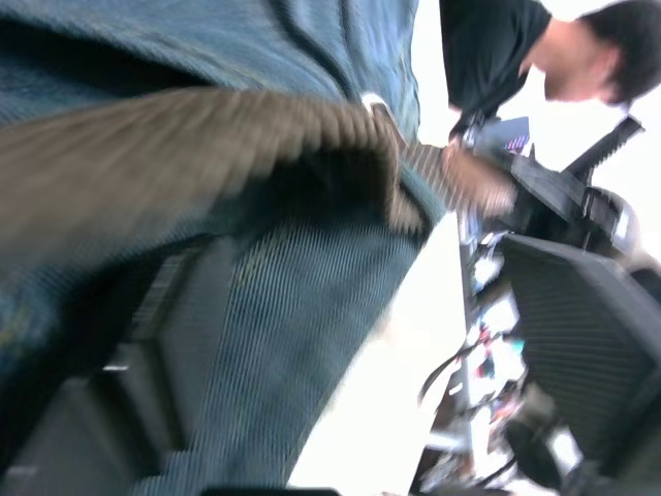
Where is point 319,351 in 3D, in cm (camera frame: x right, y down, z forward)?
(-0.2, 3.2, 12.4)

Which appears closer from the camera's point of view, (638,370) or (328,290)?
(638,370)

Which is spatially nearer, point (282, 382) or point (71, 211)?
point (71, 211)

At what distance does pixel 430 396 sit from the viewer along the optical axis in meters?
0.34

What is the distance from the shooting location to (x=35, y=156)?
2.48 inches

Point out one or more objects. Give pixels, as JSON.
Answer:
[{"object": "person", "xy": [485, 42]}, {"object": "woven strap", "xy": [208, 135]}]

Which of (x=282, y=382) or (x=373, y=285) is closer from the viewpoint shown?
(x=282, y=382)

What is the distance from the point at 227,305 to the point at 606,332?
2.93 inches

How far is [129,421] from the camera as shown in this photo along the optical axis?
6.0cm

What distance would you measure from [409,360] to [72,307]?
259 mm

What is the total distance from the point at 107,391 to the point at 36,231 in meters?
0.03

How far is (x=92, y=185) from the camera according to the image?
0.220 ft

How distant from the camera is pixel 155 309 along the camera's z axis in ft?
0.21

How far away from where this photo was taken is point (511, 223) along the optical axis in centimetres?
19.0

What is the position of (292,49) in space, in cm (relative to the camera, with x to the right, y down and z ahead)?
(-1.1, -6.3, 13.1)

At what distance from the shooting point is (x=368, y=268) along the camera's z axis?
14.3cm

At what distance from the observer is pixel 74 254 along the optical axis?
0.219 ft
